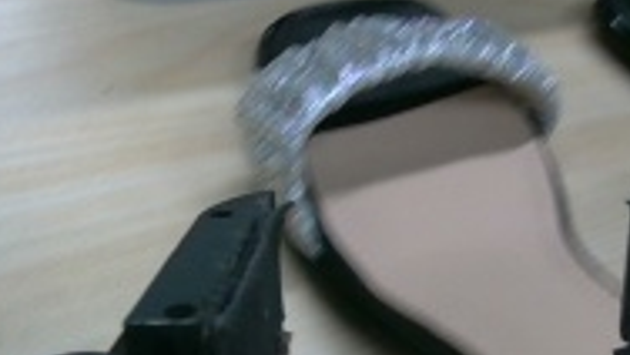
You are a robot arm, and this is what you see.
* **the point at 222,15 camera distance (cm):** 25.7
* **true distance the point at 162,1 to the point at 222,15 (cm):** 2.0
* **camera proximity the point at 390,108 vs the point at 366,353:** point at 366,353
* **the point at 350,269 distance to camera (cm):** 17.6
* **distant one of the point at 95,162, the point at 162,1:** point at 162,1
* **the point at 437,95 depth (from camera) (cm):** 22.0
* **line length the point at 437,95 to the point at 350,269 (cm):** 7.1
